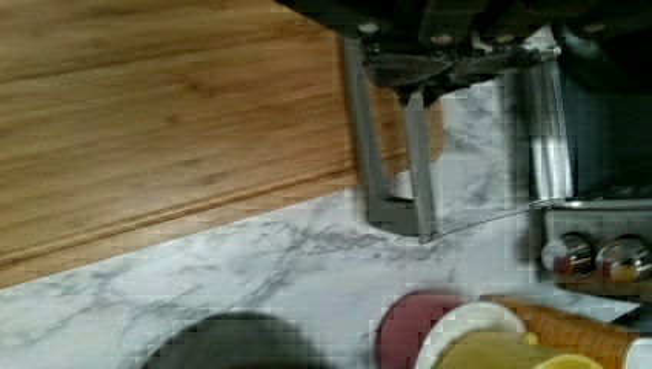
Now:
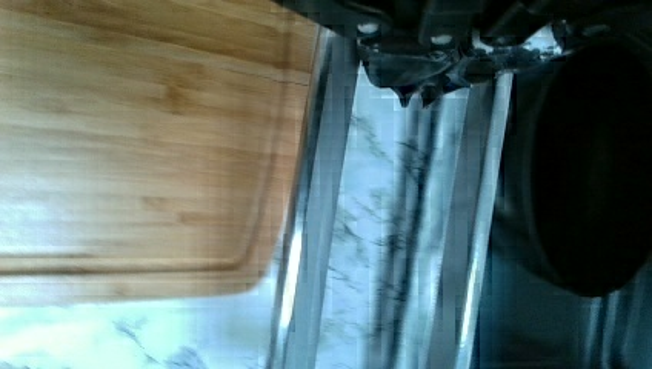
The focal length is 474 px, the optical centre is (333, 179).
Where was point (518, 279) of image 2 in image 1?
[611, 108]
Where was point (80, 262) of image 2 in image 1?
[342, 163]
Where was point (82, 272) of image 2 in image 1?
[345, 169]
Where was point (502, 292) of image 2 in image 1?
[601, 121]
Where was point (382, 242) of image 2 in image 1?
[502, 113]
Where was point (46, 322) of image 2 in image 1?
[331, 205]
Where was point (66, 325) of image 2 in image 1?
[341, 204]
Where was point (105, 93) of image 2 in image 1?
[324, 67]
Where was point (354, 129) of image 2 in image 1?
hidden
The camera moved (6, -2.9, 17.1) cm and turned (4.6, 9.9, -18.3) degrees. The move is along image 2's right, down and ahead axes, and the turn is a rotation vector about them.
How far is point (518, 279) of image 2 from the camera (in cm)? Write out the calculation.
Match in image 1: (611, 108)
Lens distortion: small
Without the rotation = (611, 108) rotated by (-4.6, -9.9, 18.3) degrees = (512, 221)
Shift in y = 221 − 279 = -58 px
Pixels from centre = 221 − 179 = 42 px
Depth = (focal length × move down − pixels from centre × move ahead) / shift = (474 × (-2.9) − 42 × 17.1) / (-58) = (-1374.6 − 718.2) / (-58) = -2092.8 / (-58) = 36.1 cm
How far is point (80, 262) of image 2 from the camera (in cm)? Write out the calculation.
Match in image 1: (342, 163)
Lens distortion: small
Without the rotation = (342, 163) rotated by (-4.6, -9.9, 18.3) degrees = (259, 191)
Shift in x = 259 − 80 = 179 px
Pixels from centre = 259 − 333 = -74 px
Depth = (focal length × move right − pixels from centre × move ahead) / shift = (474 × 6 − (-74) × 17.1) / 179 = (2844 − (-1265.4)) / 179 = 4109.4 / 179 = 23.0 cm
